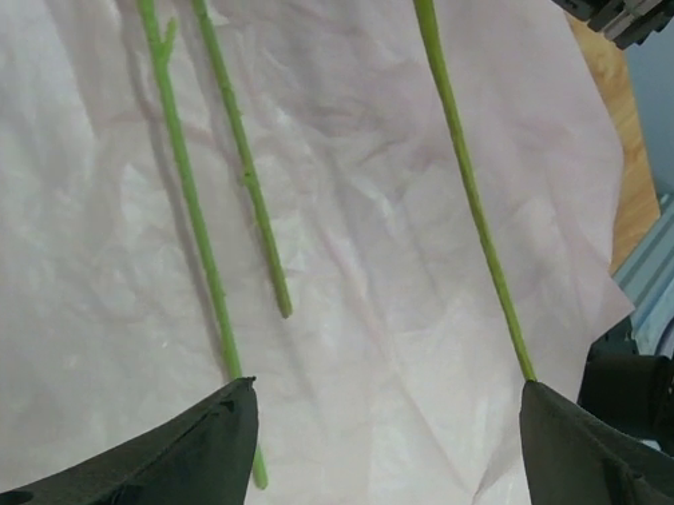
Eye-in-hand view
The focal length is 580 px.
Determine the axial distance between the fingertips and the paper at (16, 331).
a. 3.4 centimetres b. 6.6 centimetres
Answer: a. 3.4 centimetres
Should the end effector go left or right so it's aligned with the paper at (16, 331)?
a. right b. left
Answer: b. left
